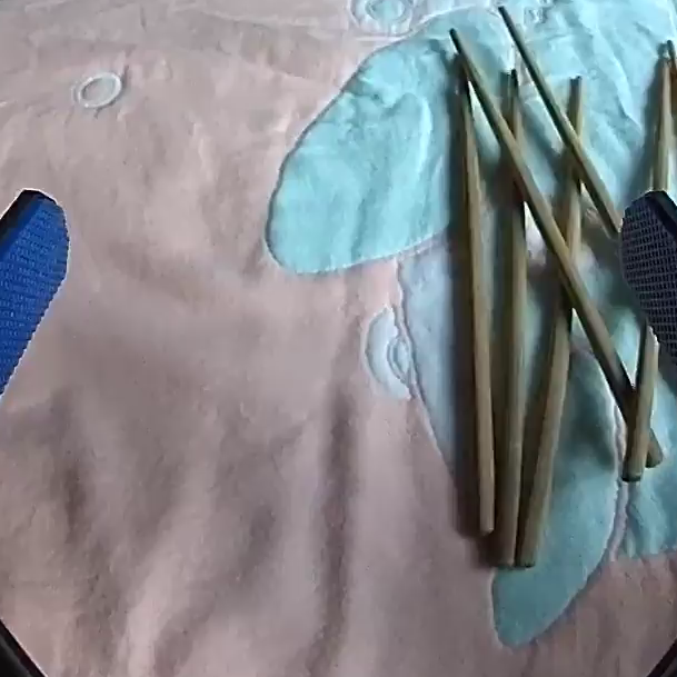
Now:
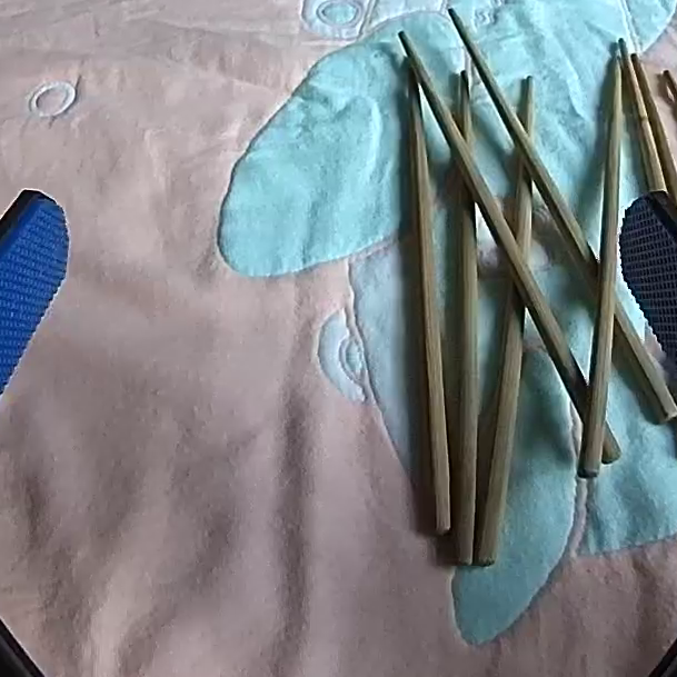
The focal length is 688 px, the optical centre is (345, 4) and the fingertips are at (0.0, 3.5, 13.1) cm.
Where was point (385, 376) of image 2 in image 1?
[432, 376]
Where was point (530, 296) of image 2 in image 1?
[578, 298]
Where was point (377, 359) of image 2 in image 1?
[424, 359]
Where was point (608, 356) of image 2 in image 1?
[655, 360]
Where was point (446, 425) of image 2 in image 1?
[492, 426]
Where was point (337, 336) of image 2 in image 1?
[385, 334]
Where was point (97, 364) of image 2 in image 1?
[141, 358]
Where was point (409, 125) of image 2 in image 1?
[459, 123]
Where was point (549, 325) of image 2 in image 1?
[596, 327]
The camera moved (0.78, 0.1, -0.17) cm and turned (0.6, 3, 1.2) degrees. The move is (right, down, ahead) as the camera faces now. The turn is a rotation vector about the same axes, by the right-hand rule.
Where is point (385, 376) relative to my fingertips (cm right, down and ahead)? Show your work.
Match in image 1: (432, 376)
Lens distortion: too large to triangulate
Depth ~ 21.4 cm
Right of the camera ~ 1.4 cm
Down from the camera ~ 13.0 cm
From the fingertips = (right, down, depth) - fingertips = (1.4, 13.0, 21.4) - (0.0, 3.5, 13.1) = (1.4, 9.5, 8.3) cm
If I closed now, would that point be between the fingertips? no
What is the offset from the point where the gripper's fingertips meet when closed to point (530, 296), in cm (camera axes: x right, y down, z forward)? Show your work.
Match in image 1: (578, 298)
Lens distortion: too large to triangulate
Depth ~ 22.8 cm
Right of the camera ~ 6.8 cm
Down from the camera ~ 10.7 cm
From the fingertips = (right, down, depth) - fingertips = (6.8, 10.7, 22.8) - (0.0, 3.5, 13.1) = (6.8, 7.2, 9.7) cm
If I closed now, would that point be between the fingertips? no
